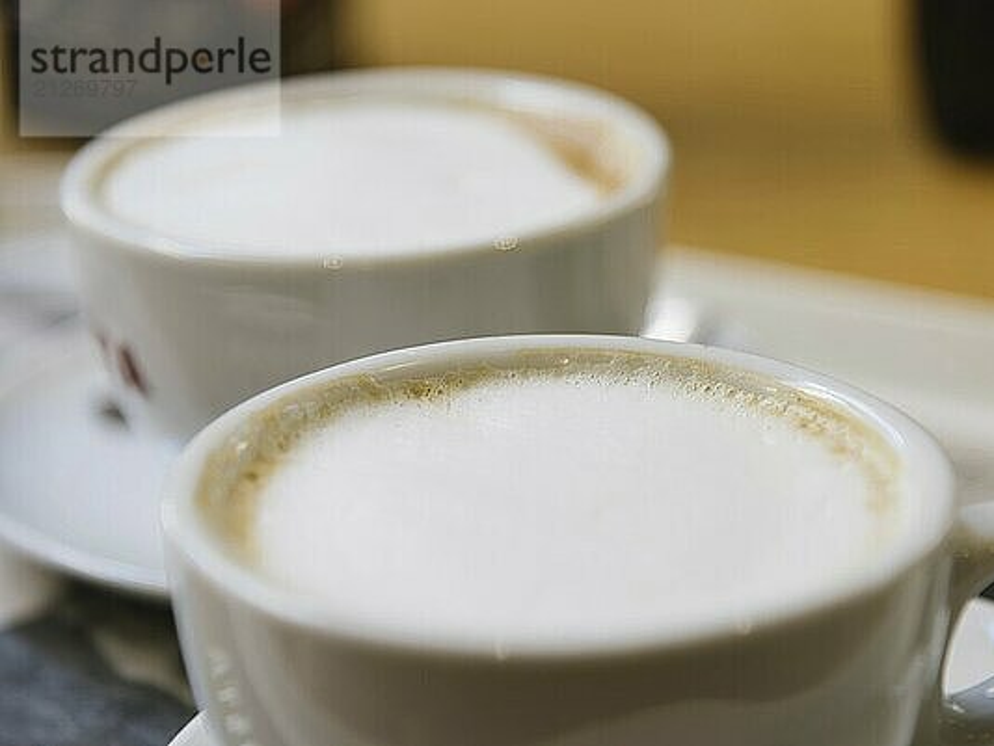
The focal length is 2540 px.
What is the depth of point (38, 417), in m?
0.513
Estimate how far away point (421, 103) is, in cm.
55.2
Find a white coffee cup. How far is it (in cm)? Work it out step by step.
Pixel: (358, 298)
Opposite edges: (84, 309), (659, 198)
Span in pixels = sqrt((659 - 84)^2 + (309 - 198)^2) = 586 px
Actual span ≈ 10.4 cm
Distance from the camera = focal length * actual span / span in pixels = 2540 * 10.4 / 586 = 45.1 cm
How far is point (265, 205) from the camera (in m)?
0.477
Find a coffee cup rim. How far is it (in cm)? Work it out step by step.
Pixel: (576, 648)
Opposite edges: (162, 531), (950, 492)
Span in pixels = sqrt((950 - 162)^2 + (531 - 492)^2) = 789 px
Actual span ≈ 9.8 cm
Distance from the camera = focal length * actual span / span in pixels = 2540 * 9.8 / 789 = 31.5 cm
